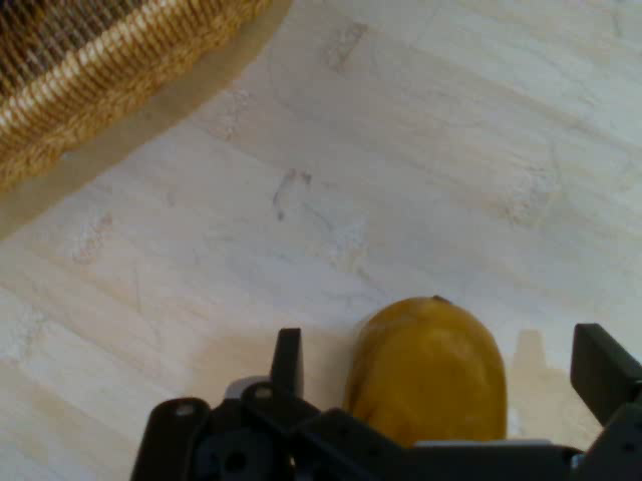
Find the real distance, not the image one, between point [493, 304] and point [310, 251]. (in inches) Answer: Close to 2.9 in.
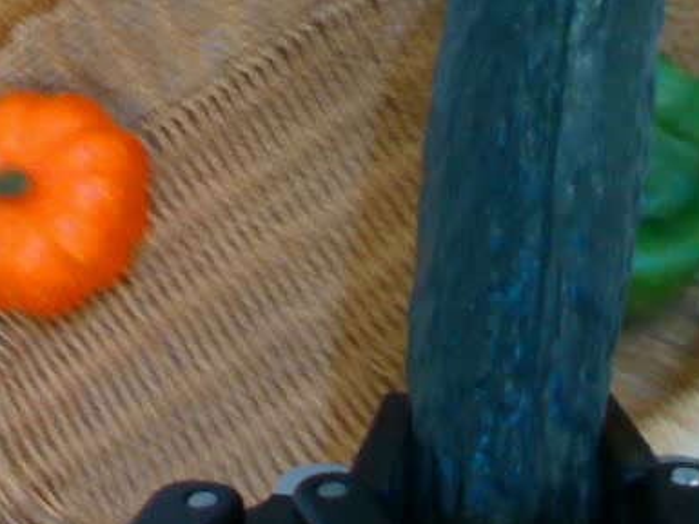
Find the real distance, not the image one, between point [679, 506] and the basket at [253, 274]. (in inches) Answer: Close to 11.2 in.
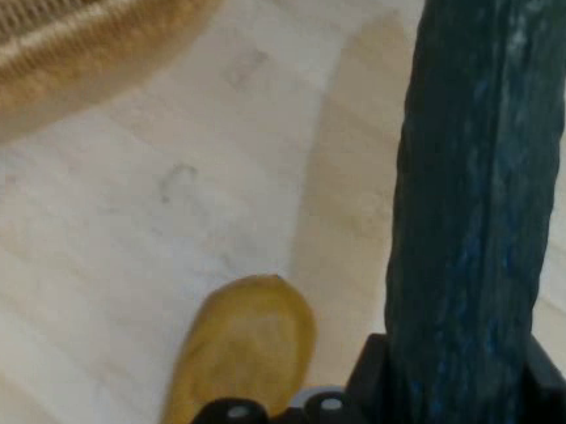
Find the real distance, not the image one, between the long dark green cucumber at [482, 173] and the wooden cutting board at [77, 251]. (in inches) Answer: Close to 9.8 in.
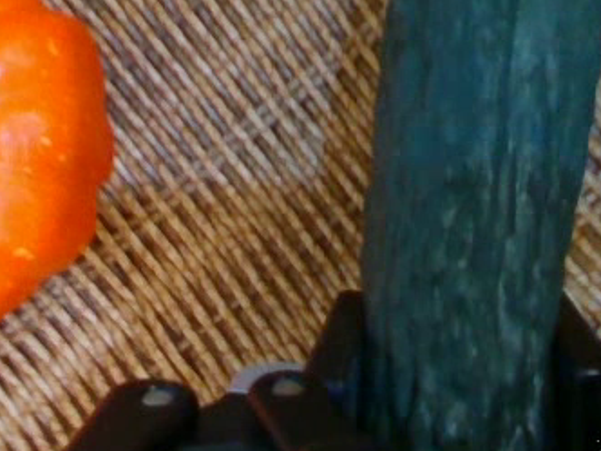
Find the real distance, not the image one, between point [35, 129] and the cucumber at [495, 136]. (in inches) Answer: Close to 4.2 in.
